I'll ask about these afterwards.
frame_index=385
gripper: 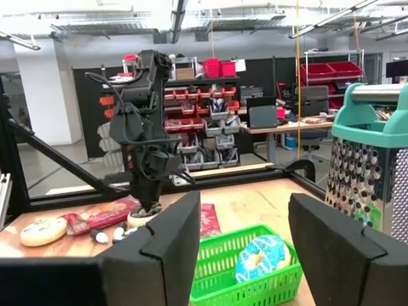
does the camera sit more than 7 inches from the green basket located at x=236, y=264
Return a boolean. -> True
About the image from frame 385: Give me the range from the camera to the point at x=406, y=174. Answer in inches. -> Approx. 11.5 inches
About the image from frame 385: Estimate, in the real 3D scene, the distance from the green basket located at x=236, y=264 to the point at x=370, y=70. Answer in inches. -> Approx. 225.6 inches
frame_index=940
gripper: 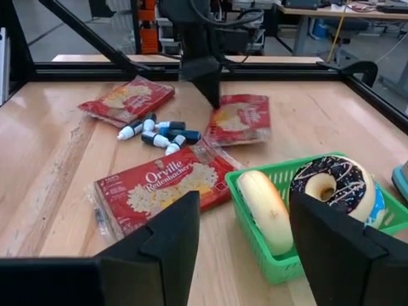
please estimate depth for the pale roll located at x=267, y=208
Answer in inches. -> Approx. 8.9 inches
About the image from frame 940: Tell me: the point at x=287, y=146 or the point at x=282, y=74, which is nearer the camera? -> The point at x=287, y=146
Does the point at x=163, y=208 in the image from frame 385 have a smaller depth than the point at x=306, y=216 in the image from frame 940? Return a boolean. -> False
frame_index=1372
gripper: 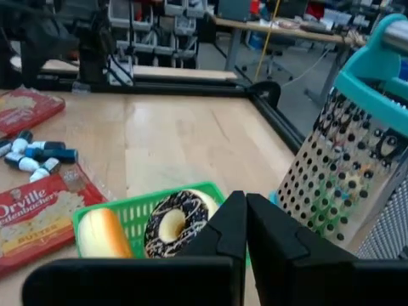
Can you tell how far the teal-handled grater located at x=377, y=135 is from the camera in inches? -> Approx. 8.6 inches
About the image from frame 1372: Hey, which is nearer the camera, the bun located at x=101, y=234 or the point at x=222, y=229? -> The point at x=222, y=229
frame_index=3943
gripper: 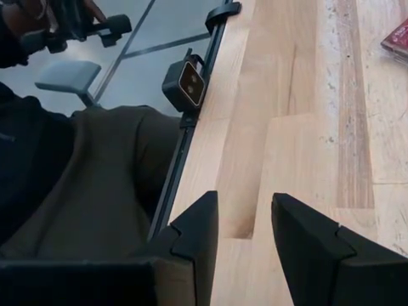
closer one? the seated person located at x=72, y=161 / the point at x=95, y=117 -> The seated person located at x=72, y=161
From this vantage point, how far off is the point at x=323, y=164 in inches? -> Approx. 9.4 inches
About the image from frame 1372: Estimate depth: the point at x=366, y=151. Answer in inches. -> Approx. 9.0 inches
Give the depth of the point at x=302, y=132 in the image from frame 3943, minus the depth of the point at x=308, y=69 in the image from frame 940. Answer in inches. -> -16.3 inches
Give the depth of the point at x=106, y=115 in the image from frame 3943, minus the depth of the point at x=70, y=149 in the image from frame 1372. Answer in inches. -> 11.2 inches
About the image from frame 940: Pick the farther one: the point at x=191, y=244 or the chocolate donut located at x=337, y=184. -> The chocolate donut located at x=337, y=184
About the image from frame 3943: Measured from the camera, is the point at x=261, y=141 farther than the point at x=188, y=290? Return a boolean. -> True
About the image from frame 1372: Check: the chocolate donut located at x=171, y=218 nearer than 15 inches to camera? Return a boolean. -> True
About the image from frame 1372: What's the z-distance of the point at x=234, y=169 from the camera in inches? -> Approx. 17.6 inches
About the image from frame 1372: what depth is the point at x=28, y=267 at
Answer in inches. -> Approx. 10.6 inches
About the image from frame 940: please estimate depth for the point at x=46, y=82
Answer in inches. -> Approx. 23.8 inches
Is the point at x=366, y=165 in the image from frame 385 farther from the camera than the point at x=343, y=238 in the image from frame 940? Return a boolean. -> True
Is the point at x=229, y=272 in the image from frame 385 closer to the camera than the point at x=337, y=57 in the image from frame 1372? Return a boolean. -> True
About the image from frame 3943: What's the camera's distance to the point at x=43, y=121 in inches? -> Approx. 23.2 inches
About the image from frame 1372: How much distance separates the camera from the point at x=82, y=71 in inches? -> Approx. 22.4 inches
